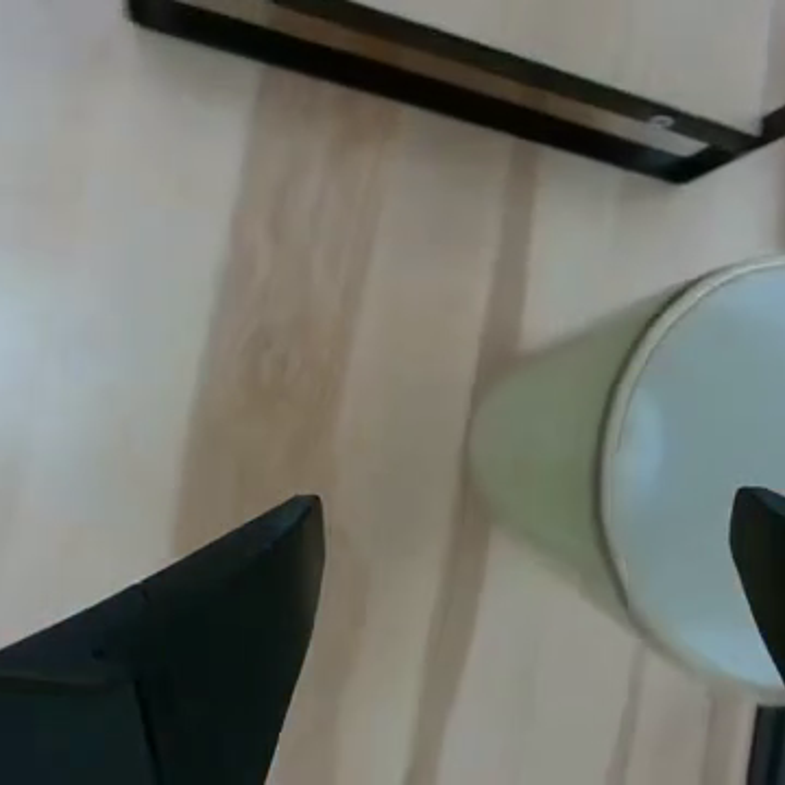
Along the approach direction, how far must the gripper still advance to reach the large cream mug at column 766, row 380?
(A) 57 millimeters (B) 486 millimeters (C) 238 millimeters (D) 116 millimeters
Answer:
A
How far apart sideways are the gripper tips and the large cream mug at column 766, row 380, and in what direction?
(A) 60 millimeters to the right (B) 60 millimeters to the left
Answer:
A
